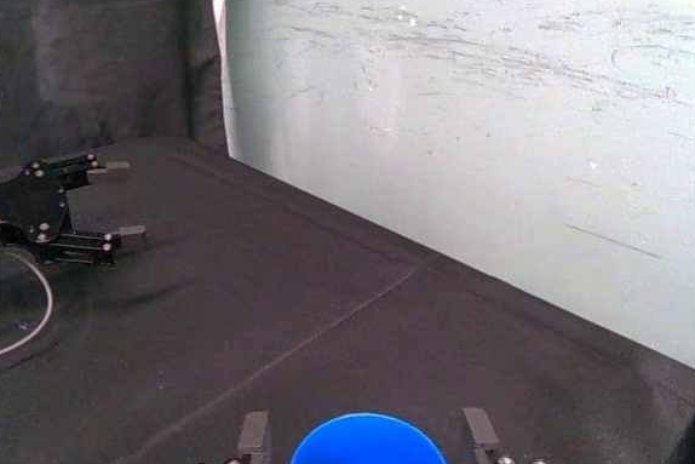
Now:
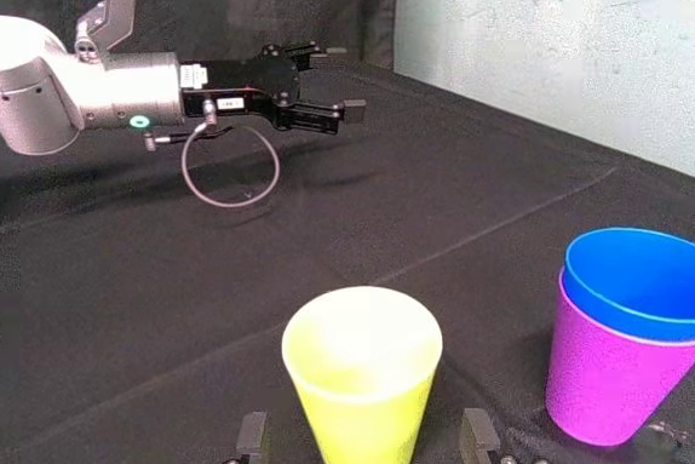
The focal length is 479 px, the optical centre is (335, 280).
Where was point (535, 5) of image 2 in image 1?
[356, 87]
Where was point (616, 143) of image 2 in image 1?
[438, 215]
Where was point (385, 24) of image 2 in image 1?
[213, 102]
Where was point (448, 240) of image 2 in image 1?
[244, 371]
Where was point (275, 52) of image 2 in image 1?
[40, 171]
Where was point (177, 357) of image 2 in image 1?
out of view
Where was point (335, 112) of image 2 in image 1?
[107, 243]
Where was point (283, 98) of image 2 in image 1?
[42, 232]
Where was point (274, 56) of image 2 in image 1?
[37, 176]
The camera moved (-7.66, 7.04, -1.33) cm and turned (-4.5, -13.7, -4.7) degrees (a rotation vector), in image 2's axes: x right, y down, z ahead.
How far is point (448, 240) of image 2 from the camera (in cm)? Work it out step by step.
Match in image 1: (244, 371)
Lens distortion: small
With the camera's turn undone = (244, 371) rotated by (4.5, 13.7, 4.7) degrees = (355, 328)
Parallax in x = 355 - 448 = -93 px
Pixels from centre = 355 - 335 = 20 px
Depth = (focal length · move right - pixels from centre · move ahead) / parallax = (479 · (-7.66) - 20 · (-1.33)) / (-93) = (-3669.14 - (-26.6)) / (-93) = -3642.54 / (-93) = 39.2 cm
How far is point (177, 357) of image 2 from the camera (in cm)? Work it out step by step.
Match in image 1: out of view, so can't triangulate
Estimated depth ≈ 30.3 cm
